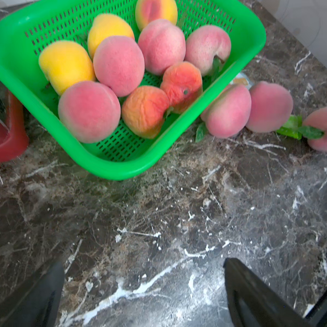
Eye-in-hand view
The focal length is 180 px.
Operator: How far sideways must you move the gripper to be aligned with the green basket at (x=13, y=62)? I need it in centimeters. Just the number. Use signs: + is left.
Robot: 17.1
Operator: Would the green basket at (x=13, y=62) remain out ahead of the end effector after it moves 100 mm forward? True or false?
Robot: true
